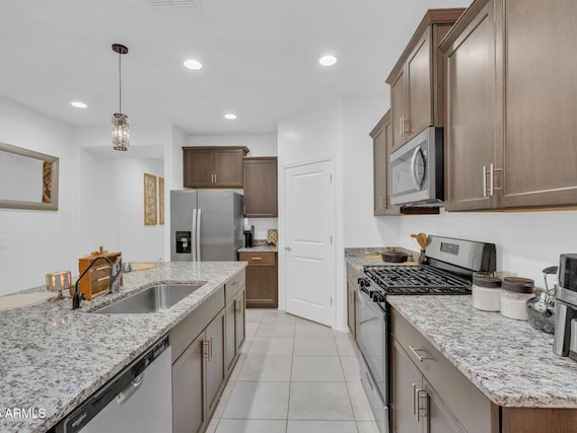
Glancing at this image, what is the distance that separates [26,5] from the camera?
194 cm

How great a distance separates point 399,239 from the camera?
328cm

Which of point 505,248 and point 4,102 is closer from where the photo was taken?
point 505,248

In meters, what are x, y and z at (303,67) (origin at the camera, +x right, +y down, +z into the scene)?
(0.15, -1.41, 2.71)

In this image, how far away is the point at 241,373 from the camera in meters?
2.47

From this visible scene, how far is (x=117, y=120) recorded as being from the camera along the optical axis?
2329 mm

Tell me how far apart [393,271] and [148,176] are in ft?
17.3

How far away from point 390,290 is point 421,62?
1.34m

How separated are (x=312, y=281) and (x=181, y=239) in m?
1.99

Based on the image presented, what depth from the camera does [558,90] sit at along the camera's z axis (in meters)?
0.84

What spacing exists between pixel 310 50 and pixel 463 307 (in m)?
2.24

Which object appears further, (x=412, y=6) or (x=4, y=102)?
(x=4, y=102)

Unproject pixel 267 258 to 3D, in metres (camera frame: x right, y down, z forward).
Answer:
(-0.30, 0.60, 4.18)

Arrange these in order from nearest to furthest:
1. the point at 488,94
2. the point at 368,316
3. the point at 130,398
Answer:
the point at 130,398
the point at 488,94
the point at 368,316

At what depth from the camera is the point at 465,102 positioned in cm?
134

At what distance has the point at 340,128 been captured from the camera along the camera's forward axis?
3353mm

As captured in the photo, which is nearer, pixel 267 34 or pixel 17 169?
pixel 267 34

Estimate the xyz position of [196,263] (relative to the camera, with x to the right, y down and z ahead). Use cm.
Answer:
(-88, 45, 277)

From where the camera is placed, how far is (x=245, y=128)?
4550 mm

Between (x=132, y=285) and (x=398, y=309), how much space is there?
62.6 inches

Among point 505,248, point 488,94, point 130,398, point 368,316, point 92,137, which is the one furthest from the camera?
point 92,137

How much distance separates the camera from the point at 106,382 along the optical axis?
2.82 feet

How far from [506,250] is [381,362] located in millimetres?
928
